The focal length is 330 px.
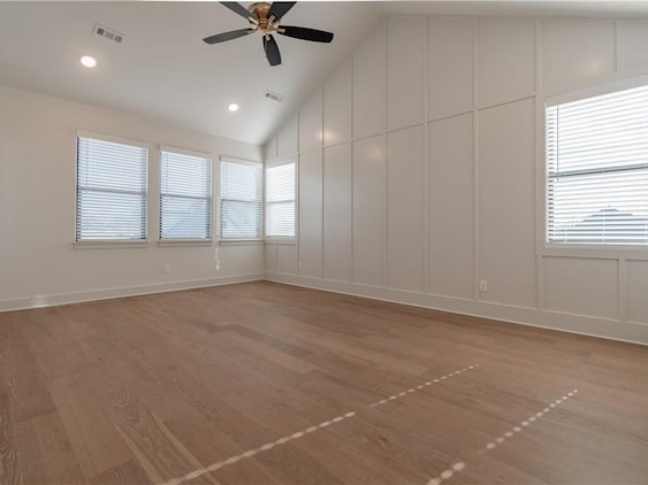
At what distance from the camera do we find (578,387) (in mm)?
2098

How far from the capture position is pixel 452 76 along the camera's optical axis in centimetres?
405

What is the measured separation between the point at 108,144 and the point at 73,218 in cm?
119

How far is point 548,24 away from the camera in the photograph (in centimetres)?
338

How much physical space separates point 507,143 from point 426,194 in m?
1.04

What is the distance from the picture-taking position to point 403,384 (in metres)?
2.08

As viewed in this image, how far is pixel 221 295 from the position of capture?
4924 mm

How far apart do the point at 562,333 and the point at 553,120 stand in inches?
83.8

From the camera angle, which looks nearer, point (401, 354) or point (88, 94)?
point (401, 354)

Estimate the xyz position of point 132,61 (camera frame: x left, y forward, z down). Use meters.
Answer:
(2.40, 4.00, -2.27)

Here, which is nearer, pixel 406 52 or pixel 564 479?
pixel 564 479

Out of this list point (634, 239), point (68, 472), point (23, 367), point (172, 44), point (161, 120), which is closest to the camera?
point (68, 472)

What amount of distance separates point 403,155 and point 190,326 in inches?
135

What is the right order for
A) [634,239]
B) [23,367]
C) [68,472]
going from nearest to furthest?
[68,472] < [23,367] < [634,239]

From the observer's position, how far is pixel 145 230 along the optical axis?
504cm

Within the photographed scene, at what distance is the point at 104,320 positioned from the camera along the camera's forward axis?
11.5 ft

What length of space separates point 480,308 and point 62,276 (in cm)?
533

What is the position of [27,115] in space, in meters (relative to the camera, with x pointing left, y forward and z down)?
(3.73, 3.96, -1.59)

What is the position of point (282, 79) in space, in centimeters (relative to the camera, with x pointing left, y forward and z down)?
(67, 517, -259)

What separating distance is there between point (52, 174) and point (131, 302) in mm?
1971

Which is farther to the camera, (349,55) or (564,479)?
(349,55)

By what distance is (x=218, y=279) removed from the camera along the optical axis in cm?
594

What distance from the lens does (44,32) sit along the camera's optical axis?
11.0 feet
